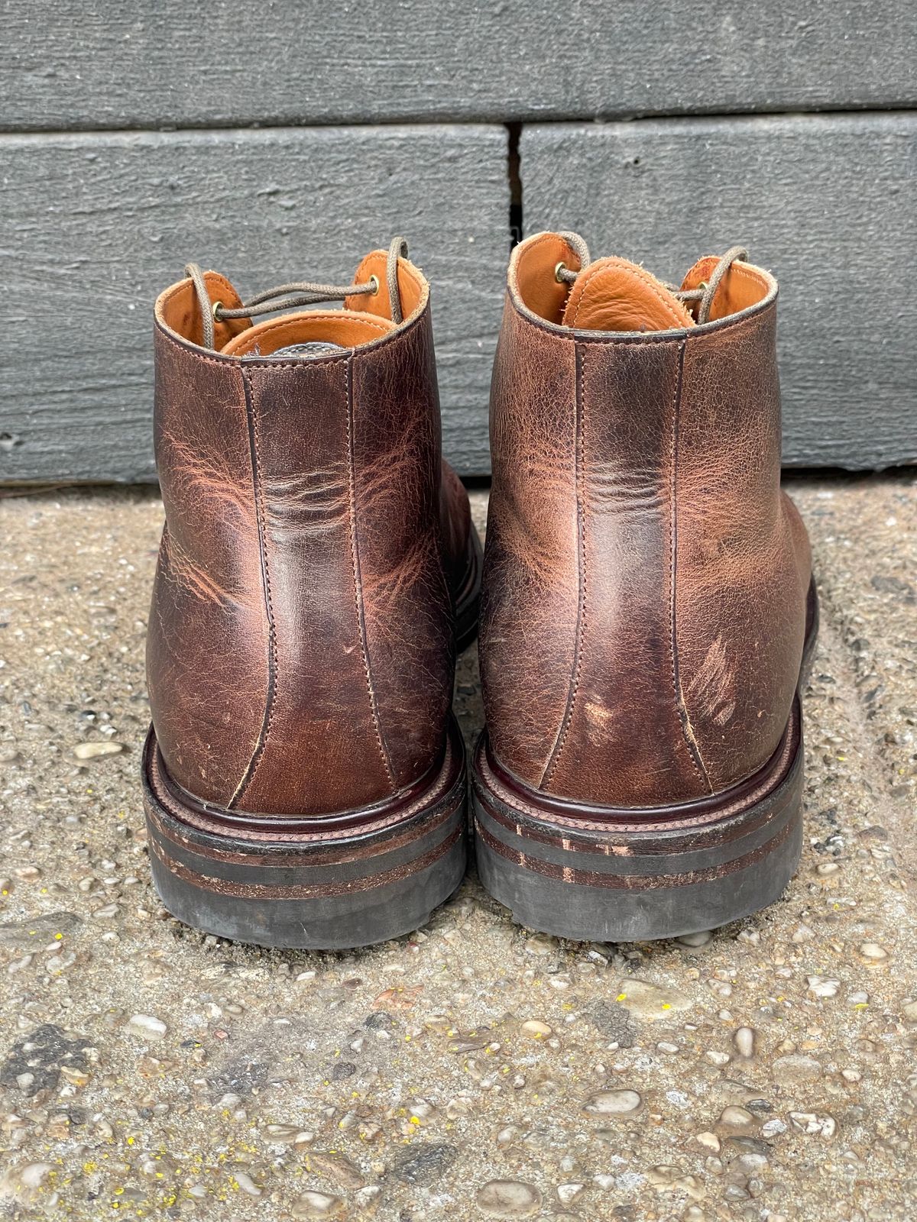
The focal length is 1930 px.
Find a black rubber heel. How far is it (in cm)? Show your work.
Position in the image: (641, 855)
Endpoints: (480, 871), (800, 840)
Size in pixels = √((800 - 480)² + (871 - 840)²) = 321 px
Actual size ≈ 7.8 cm
Depth = focal length × actual size / size in pixels = 1930 × 7.8 / 321 = 46.9 cm
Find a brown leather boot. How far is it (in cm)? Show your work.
Position in the image: (639, 600)
Endpoints: (630, 263), (639, 938)
Size in pixels = √((639 - 630)² + (938 - 263)²) = 675 px
Actual size ≈ 16.1 cm
Depth = focal length × actual size / size in pixels = 1930 × 16.1 / 675 = 46.0 cm
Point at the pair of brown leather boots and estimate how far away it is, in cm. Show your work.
Position in the image: (397, 590)
Endpoints: (173, 908), (774, 307)
Size in pixels = √((774 - 173)² + (908 - 307)²) = 850 px
Actual size ≈ 20.4 cm
Depth = focal length × actual size / size in pixels = 1930 × 20.4 / 850 = 46.3 cm
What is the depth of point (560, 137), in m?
0.64
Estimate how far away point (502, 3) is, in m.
0.61
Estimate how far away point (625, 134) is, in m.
0.64
